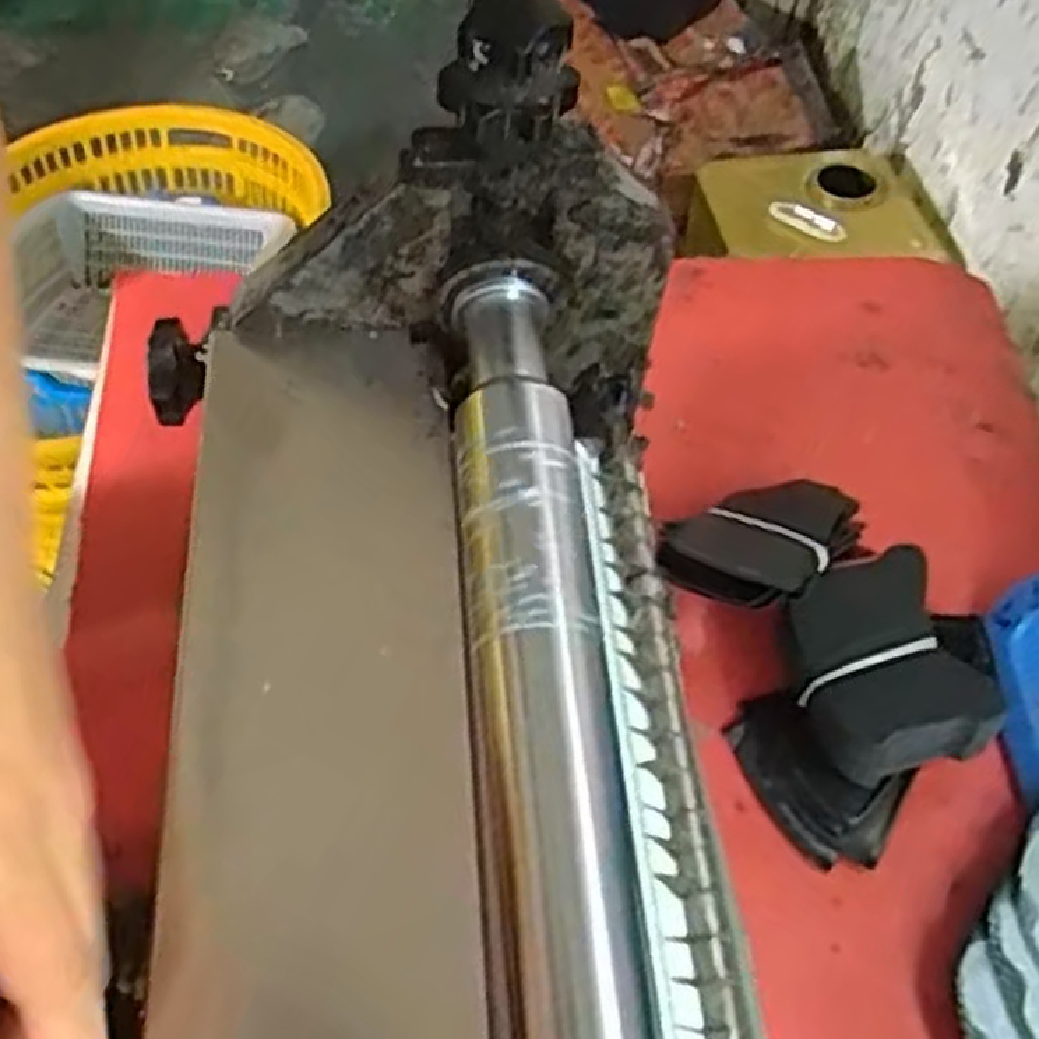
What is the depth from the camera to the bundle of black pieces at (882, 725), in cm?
52.7
